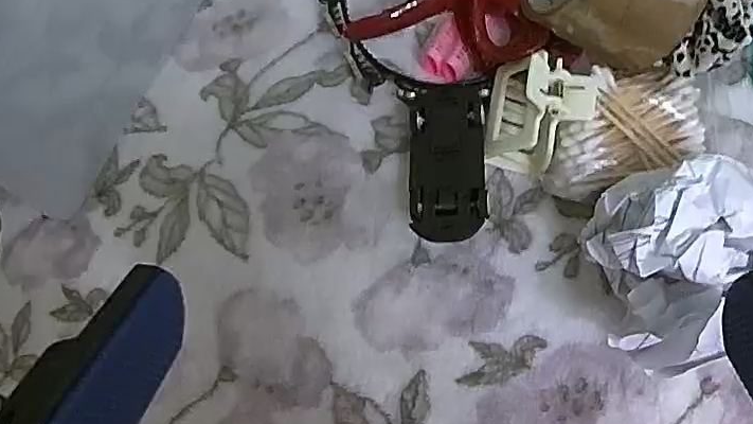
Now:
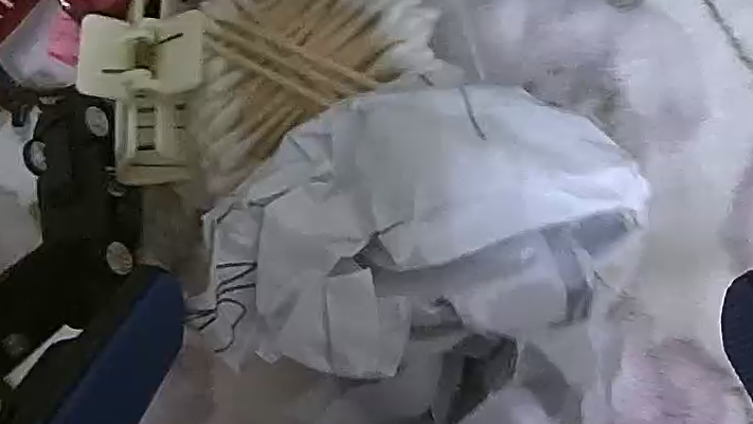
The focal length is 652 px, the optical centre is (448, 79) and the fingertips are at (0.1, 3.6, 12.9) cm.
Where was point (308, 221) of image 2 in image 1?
[689, 200]
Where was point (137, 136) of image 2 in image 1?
[538, 135]
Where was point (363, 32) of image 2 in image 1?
[673, 125]
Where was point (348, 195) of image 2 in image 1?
[707, 194]
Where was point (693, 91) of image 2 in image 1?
out of view
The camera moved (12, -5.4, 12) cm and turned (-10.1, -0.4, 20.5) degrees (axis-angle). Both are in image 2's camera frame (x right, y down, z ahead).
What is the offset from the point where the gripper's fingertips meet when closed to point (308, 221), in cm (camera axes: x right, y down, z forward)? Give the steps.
Match in image 1: (689, 200)
Lens distortion: too large to triangulate
Depth by eye ~ 11.0 cm
Right of the camera = (x - centre x) * depth / focal length = (308 - 448) * 11.0 / 652 = -2.4 cm
Down from the camera = (y - centre y) * depth / focal length = (221 - 79) * 11.0 / 652 = 2.4 cm
Offset = (right, down, depth) - fingertips = (-2.4, 2.4, 11.0) - (0.1, 3.6, 12.9) = (-2.5, -1.2, -1.9) cm
Would the fingertips close on that exact spot? maybe
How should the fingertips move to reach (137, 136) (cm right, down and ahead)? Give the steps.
Match in image 1: (538, 135)
Lens distortion: large, but it has little effect on this depth
Corrected for the turn = (538, 135) rotated by (10.1, 0.4, -20.5) degrees = (537, -14)
Disparity in x = 537 - 137 = 400 px
Pixels from centre = 537 - 448 = 89 px
Depth = (focal length * move right - pixels from centre * move ahead) / disparity = (652 * 12 - 89 * 12) / 400 = (7824 - 1068) / 400 = 6756 / 400 = 16.9 cm
Right of the camera ~ -8.8 cm
Down from the camera ~ 1.6 cm
Offset = (right, down, depth) - fingertips = (-8.8, 1.6, 16.9) - (0.1, 3.6, 12.9) = (-8.9, -2.0, 4.0) cm
Would the fingertips close on that exact spot? no
